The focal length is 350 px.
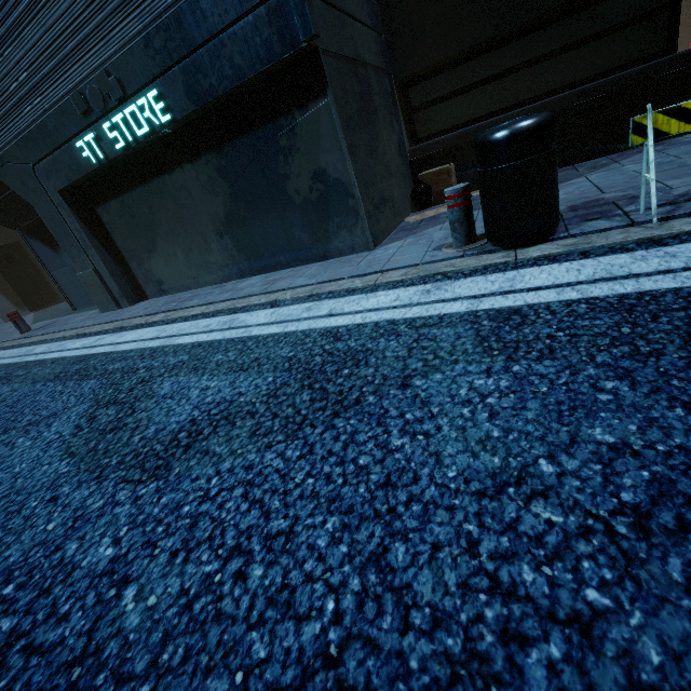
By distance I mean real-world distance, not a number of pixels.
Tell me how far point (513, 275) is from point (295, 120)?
3.17 meters

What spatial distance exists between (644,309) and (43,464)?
3.64m

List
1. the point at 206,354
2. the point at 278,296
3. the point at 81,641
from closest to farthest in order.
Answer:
1. the point at 81,641
2. the point at 206,354
3. the point at 278,296

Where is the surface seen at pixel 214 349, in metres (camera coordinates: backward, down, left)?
(-3.21, 0.04, 1.22)

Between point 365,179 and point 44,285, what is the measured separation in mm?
15653

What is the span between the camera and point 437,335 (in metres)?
2.14

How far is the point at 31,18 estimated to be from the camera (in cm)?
437

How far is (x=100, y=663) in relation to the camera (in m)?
1.04

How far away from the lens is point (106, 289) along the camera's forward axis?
6.71m

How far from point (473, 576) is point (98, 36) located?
6.34 m

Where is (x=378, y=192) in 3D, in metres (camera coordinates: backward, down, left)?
(-4.80, -2.12, -0.46)

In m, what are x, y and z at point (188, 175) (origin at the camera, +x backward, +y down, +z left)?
(-5.00, -2.46, 2.27)

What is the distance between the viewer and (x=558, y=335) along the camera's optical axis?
176 centimetres

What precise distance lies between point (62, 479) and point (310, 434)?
1568mm

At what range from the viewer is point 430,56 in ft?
17.8

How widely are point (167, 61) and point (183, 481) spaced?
187 inches

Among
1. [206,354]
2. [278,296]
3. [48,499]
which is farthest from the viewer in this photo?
[278,296]

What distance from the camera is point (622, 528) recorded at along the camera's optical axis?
927mm

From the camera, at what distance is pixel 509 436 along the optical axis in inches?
51.4

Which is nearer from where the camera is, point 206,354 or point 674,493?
point 674,493

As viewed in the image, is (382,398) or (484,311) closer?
(382,398)

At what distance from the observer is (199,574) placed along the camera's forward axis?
1.20m

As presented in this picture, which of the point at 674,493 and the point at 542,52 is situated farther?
the point at 542,52
